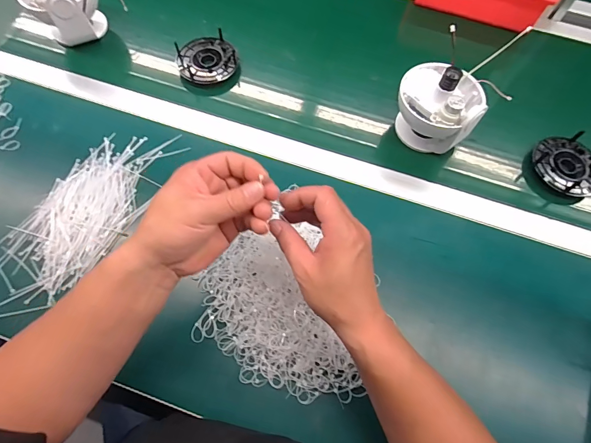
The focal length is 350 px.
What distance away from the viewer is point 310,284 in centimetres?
29.9

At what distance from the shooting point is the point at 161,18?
661 millimetres

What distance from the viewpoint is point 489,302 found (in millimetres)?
442

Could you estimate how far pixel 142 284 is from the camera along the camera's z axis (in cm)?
30.2

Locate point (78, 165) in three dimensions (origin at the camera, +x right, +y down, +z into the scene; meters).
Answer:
(-0.312, -0.081, 0.506)

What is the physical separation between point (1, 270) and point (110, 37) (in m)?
0.43

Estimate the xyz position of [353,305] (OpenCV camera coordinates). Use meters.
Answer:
(0.047, 0.069, 0.287)

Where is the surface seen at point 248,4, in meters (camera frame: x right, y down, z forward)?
(-0.104, -0.478, 0.768)

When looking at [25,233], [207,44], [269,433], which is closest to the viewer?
[269,433]

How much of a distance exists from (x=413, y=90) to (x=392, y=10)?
34.1cm

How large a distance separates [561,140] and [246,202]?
0.51m

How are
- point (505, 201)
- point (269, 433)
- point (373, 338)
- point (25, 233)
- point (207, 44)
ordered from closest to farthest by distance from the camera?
point (373, 338), point (269, 433), point (25, 233), point (505, 201), point (207, 44)

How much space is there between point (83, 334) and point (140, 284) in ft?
0.20

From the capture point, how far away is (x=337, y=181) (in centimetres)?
52.9

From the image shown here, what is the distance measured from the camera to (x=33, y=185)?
0.50 m

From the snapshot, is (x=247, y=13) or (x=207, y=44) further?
(x=247, y=13)

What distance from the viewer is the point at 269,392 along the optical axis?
40.1 cm

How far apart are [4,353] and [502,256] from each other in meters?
0.57

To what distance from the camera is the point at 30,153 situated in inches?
20.31

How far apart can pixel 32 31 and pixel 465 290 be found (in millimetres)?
815

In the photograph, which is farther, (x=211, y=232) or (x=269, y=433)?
(x=269, y=433)

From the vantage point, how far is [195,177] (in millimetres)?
308

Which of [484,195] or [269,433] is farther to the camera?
[484,195]
